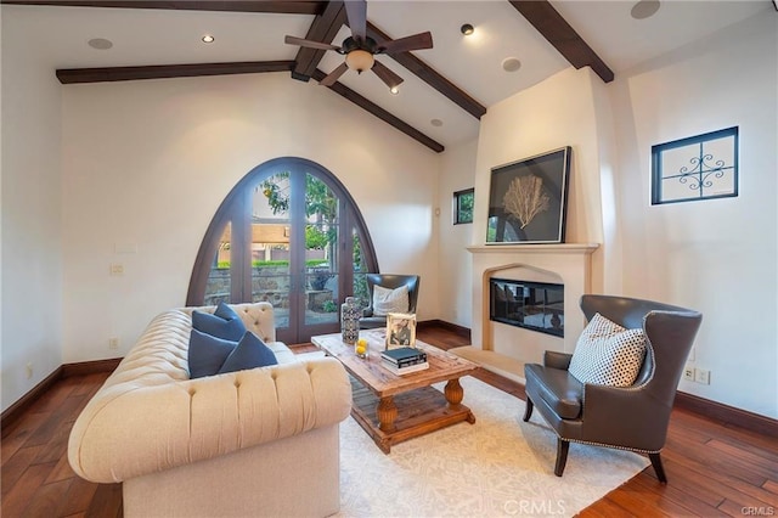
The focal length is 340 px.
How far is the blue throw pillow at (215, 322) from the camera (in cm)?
228.1
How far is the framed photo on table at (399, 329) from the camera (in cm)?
284.2
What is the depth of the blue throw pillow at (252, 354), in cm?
173.1
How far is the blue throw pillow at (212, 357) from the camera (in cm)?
173.6
